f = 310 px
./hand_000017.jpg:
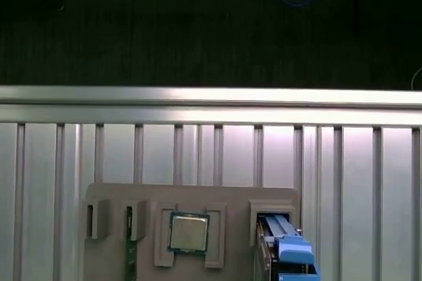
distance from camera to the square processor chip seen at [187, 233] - 11.3 inches
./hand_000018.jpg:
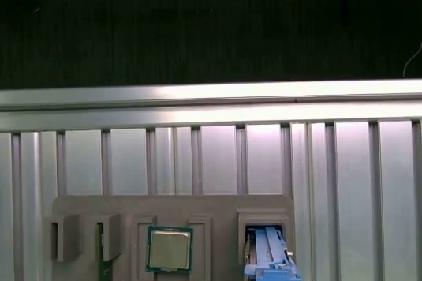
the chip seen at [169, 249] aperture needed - 1.4 inches
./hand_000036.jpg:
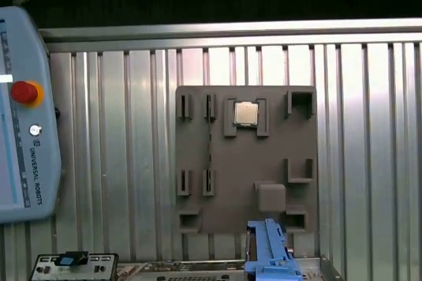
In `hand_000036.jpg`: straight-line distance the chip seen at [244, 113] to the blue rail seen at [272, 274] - 13.2 inches
